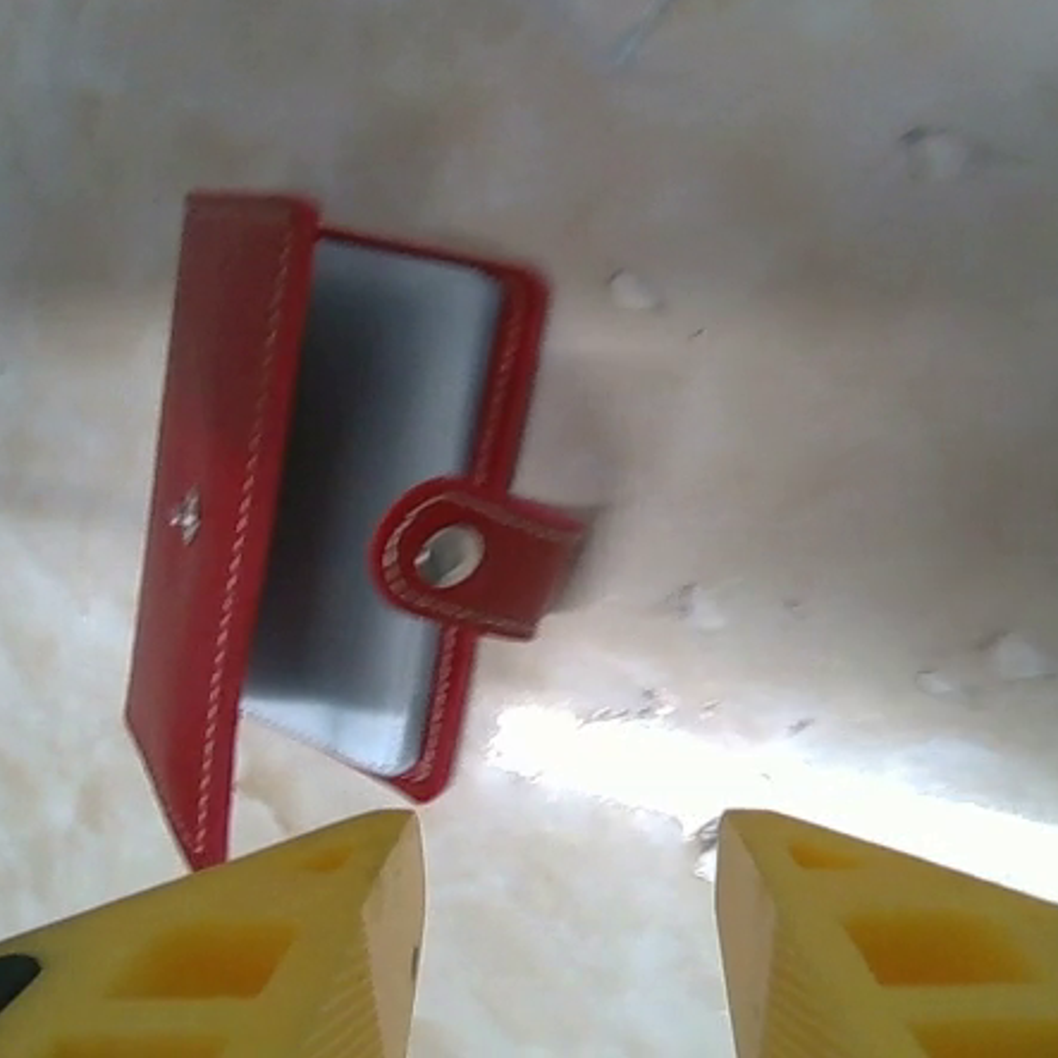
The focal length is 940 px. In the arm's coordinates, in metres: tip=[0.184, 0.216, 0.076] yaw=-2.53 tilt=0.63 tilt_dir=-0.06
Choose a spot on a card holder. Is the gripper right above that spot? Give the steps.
Card holder: pixel (337, 564)
Going straight down, the gripper lands at: (771, 690)
Offset right in the picture ~ -0.082 m
Offset up in the picture ~ 0.016 m
Picture right, in the arm's axes = (cos(yaw), sin(yaw)) = (cos(-2.53), sin(-2.53)) = (-0.819, -0.574)
Picture up, in the arm's axes = (-sin(yaw), cos(yaw)) = (0.574, -0.819)
Move = offset right * picture right + offset up * picture up = -0.082 * (-0.819, -0.574) + 0.016 * (0.574, -0.819) = (0.076, 0.034) m
New position = tip + move = (0.184, 0.216) + (0.076, 0.034) = (0.260, 0.250) m
Distance to move = sqrt(0.076**2 + 0.034**2) = 0.083 m
Lined up (within 0.02 m)? 0.083 >= 0.02, so no
